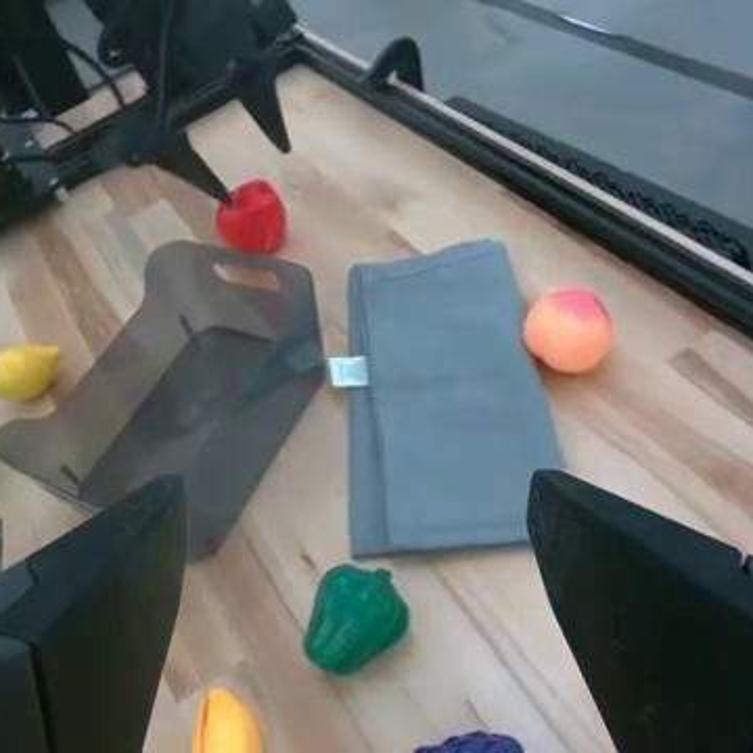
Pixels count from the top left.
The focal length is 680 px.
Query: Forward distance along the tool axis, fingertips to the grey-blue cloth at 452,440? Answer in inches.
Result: Approx. 11 in.
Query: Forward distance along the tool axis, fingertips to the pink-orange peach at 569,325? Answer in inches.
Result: Approx. 12 in.
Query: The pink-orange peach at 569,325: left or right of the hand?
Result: Right.
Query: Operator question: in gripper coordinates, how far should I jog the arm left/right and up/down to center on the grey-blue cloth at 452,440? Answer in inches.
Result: Right by 3 in / down by 5 in.
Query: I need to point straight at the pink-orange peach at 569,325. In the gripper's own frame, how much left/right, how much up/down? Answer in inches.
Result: Right by 6 in / down by 2 in.
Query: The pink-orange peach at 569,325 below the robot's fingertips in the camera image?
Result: No.
